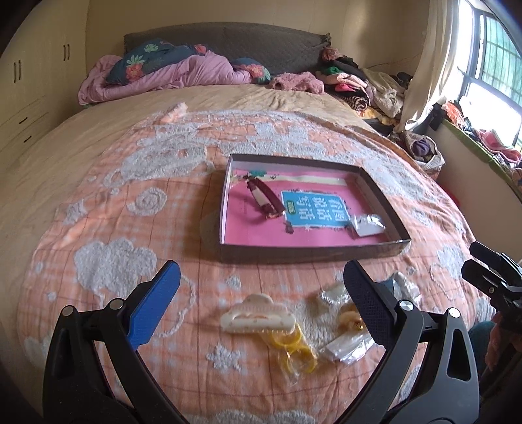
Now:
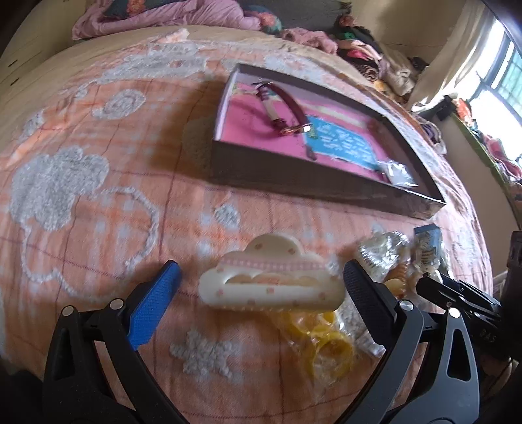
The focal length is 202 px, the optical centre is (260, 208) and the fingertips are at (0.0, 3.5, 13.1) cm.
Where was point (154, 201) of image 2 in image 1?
[191, 278]
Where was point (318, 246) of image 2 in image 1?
[290, 295]
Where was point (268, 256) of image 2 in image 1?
[254, 304]
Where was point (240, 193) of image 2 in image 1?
[241, 267]
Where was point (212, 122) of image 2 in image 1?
[218, 222]
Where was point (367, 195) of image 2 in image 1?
[330, 254]
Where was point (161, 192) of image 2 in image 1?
[194, 272]
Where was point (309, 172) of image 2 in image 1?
[279, 252]
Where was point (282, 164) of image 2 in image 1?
[260, 251]
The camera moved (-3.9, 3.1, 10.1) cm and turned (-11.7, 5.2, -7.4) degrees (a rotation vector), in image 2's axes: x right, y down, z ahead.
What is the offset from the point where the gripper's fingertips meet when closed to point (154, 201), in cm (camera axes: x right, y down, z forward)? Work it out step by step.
In image 1: (191, 278)
Lens distortion: too large to triangulate
Depth ~ 12.8 cm
Right of the camera ~ -7.5 cm
Down from the camera ~ -0.5 cm
Offset = (right, down, depth) - fingertips = (-7.5, -0.5, 12.8) - (0.0, 3.5, 13.1) = (-7.5, -4.0, -0.3) cm
Between the fingers? no
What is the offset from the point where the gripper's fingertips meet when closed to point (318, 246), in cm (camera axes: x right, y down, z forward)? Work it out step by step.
In image 1: (290, 295)
Lens distortion: small
With the camera's turn undone = (290, 295) rotated by (11.7, -5.2, 7.4) degrees = (262, 251)
Parallax in x = 262 - 318 = -56 px
Pixels from centre = 262 - 260 = 2 px
Depth = (focal length * move right - pixels from centre * move ahead) / parallax = (202 * (-3.9) - 2 * 10.1) / (-56) = (-787.8 - 20.2) / (-56) = -808 / (-56) = 14.4 cm
Right of the camera ~ 4.3 cm
Down from the camera ~ 2.9 cm
Offset = (right, down, depth) - fingertips = (4.3, 2.9, 14.4) - (0.0, 3.5, 13.1) = (4.3, -0.6, 1.3) cm
Between the fingers? maybe
